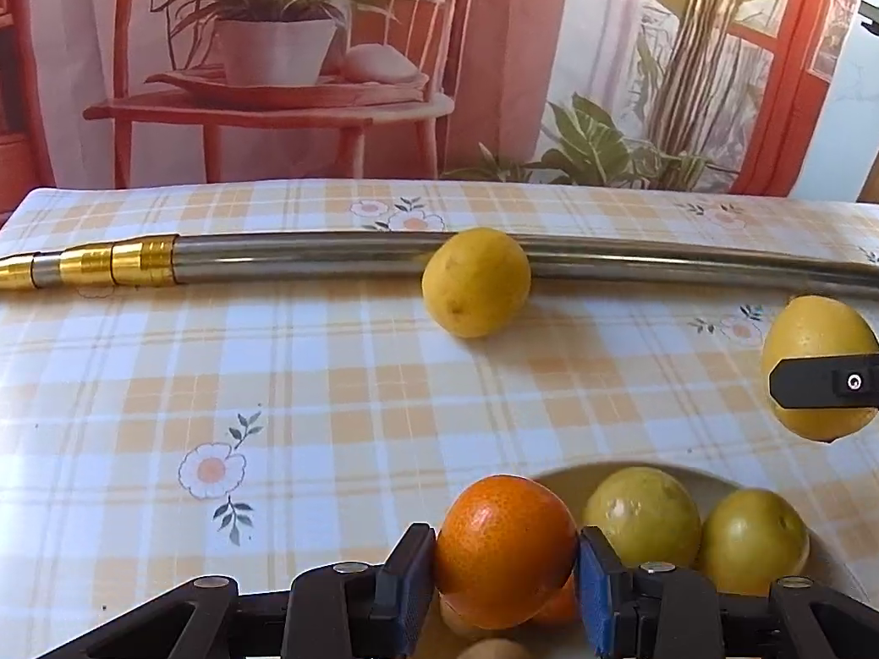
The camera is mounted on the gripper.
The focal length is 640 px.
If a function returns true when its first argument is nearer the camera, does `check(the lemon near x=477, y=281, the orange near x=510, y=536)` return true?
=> no
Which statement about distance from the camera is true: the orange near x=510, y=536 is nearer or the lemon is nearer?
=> the orange is nearer
